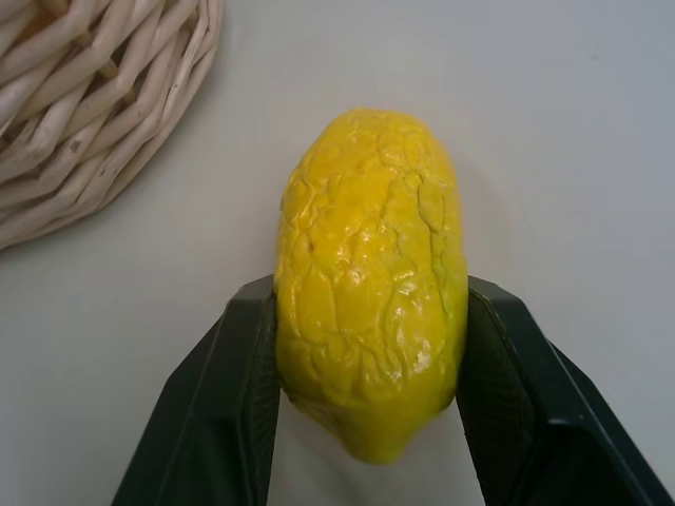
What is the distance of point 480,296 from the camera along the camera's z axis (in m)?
0.08

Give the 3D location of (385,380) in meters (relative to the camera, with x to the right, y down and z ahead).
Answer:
(0.009, 0.021, 0.068)

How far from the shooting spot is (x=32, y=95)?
0.10 meters

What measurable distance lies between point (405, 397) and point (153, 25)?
0.11 metres

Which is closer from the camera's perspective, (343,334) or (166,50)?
(343,334)

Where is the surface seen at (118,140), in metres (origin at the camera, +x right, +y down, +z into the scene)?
(-0.063, -0.033, 0.121)

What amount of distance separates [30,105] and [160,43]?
39mm

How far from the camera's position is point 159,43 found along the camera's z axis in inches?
4.58

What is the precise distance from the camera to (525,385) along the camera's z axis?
0.06 m

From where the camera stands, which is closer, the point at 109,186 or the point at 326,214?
the point at 326,214

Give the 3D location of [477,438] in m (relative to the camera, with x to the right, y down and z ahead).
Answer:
(0.026, 0.033, 0.075)

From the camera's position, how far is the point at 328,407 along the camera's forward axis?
71 millimetres

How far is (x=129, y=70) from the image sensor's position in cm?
11.1

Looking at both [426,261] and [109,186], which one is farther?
[109,186]

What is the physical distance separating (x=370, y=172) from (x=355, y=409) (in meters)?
0.04

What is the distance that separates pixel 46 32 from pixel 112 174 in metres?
0.04

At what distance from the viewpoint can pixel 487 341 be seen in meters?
0.07

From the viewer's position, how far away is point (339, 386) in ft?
0.23

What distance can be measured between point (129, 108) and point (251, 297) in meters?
0.08

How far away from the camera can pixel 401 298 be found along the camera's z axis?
0.07 m
